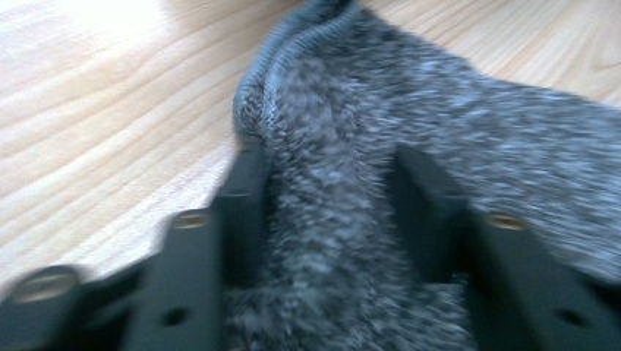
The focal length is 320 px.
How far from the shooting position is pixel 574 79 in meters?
0.15

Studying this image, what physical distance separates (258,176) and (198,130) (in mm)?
50

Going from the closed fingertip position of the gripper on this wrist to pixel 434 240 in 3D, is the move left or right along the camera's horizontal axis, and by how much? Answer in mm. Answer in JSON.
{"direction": "right", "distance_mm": 19}

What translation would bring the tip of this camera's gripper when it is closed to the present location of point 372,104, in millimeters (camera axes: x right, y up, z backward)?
(13, 28, -7)

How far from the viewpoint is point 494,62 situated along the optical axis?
0.15m

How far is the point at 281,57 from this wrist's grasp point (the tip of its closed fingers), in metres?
0.05

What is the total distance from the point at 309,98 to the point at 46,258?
98 millimetres

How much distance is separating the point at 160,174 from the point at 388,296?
8.5 cm

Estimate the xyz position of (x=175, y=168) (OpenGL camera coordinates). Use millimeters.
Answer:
(-48, 2, -112)

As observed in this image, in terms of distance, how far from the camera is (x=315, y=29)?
5.05 inches

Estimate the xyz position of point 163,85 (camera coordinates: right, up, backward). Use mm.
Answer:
(-59, 36, -127)

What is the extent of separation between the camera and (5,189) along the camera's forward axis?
10.3 centimetres

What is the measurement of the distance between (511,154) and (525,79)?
0.06 meters

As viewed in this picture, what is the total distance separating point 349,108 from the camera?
115 millimetres

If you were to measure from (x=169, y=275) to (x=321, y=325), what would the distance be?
0.04 meters

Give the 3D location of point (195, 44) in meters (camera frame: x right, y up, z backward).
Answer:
(-0.050, 0.057, -0.138)

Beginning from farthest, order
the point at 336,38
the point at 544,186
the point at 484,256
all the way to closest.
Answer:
the point at 336,38 > the point at 544,186 > the point at 484,256

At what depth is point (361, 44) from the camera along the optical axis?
0.13 m

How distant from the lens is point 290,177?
0.320 ft

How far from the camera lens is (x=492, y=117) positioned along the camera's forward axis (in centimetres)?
11.9

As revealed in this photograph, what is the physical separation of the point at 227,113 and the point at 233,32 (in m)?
0.05

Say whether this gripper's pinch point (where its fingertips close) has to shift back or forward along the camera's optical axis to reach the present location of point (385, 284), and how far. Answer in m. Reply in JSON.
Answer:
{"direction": "back", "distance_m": 0.024}

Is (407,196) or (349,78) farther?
(349,78)

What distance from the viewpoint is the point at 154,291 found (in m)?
0.05

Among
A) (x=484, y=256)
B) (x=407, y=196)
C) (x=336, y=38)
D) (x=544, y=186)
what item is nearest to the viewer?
(x=484, y=256)

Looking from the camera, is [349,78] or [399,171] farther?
[349,78]

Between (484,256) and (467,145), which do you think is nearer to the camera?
(484,256)
